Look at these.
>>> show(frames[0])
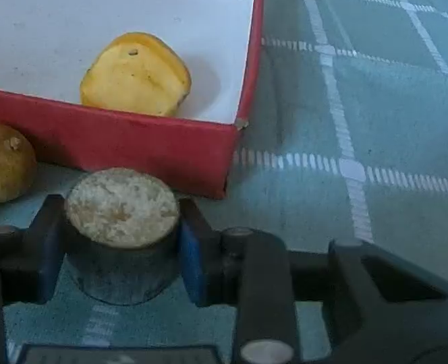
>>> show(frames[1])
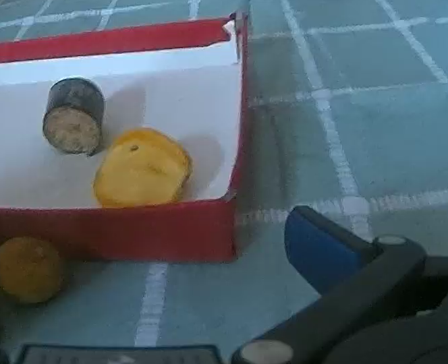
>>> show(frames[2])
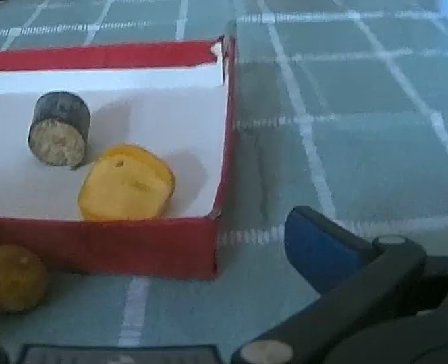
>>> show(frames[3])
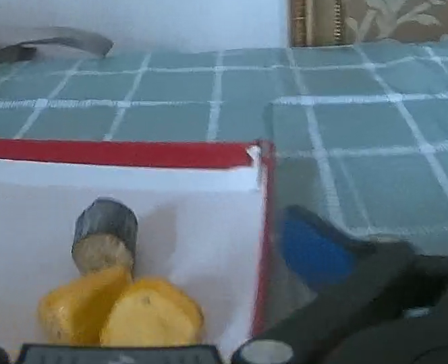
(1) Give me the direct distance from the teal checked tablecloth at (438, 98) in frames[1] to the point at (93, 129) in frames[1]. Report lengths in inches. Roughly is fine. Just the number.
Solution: 8
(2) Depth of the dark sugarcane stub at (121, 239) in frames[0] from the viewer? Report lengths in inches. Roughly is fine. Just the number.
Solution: 5
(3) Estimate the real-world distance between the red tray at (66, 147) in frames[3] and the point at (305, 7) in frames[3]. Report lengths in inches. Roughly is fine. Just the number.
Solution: 18
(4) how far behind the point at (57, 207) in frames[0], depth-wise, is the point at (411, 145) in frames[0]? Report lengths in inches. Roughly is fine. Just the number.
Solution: 5
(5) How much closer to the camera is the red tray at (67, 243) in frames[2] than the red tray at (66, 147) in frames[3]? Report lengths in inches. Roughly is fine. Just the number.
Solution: 6
